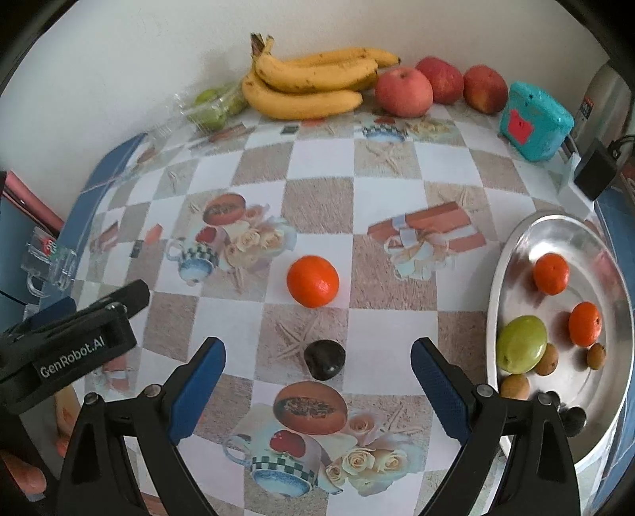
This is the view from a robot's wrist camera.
Operator: If you cut the photo vertically between the green fruit @ (514, 337) and the orange @ (312, 278), would the orange @ (312, 278) be on the right-hand piece?
Robot: no
Operator: To slide the green fruit @ (514, 337) toward the centre of the photo, which side of it should you push on, left or right?
Robot: right
